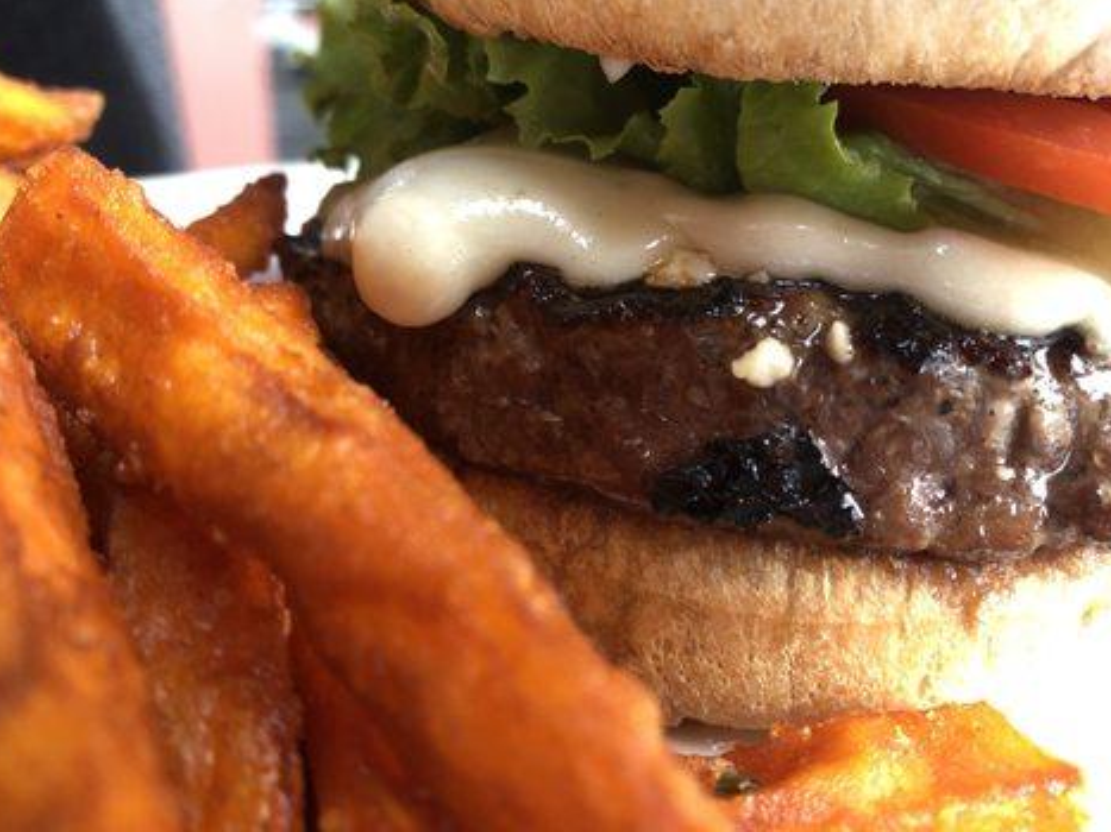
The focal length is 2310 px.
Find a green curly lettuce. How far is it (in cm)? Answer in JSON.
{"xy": [600, 120], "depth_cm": 26.4}
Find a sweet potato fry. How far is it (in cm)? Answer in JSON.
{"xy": [246, 224], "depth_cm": 27.4}
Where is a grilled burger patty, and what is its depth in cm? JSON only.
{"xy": [802, 424], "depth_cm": 24.7}
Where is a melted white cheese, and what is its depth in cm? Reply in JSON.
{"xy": [653, 222], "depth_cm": 25.7}
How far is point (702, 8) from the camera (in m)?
0.24
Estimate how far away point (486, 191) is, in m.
0.26
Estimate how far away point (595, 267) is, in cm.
25.6
